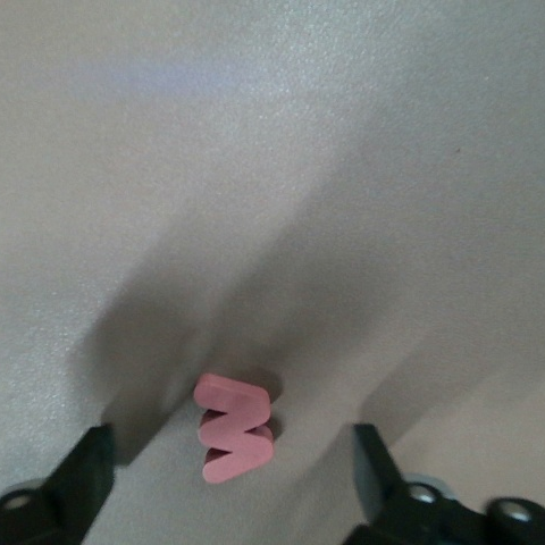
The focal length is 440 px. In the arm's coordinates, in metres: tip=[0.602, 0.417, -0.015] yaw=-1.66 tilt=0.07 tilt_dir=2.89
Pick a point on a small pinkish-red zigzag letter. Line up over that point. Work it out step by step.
Small pinkish-red zigzag letter: at (235, 436)
Where the gripper would land: (233, 434)
Error right in the image ≈ 0.002 m
Error up in the image ≈ 0.009 m
Image right, in the arm's axes = (cos(yaw), sin(yaw)) = (cos(-1.66), sin(-1.66)) = (-0.089, -0.996)
Image up, in the arm's axes = (-sin(yaw), cos(yaw)) = (0.996, -0.089)
Move = error right × image right + error up × image up = 0.002 × (-0.089, -0.996) + 0.009 × (0.996, -0.089) = (0.009, -0.003) m
Goal = tip + move = (0.602, 0.417) + (0.009, -0.003) = (0.611, 0.414) m
Length of the move = √(0.009² + (-0.003)²) = 0.009 m
Lined up before moving (within 0.02 m)? 0.009 < 0.02, so yes
